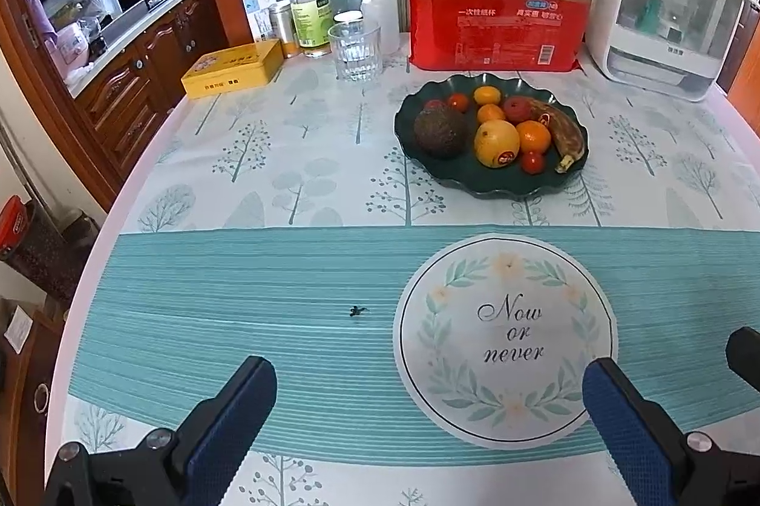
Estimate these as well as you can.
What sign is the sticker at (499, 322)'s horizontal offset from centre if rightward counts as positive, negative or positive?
positive
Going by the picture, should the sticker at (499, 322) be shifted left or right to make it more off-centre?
right
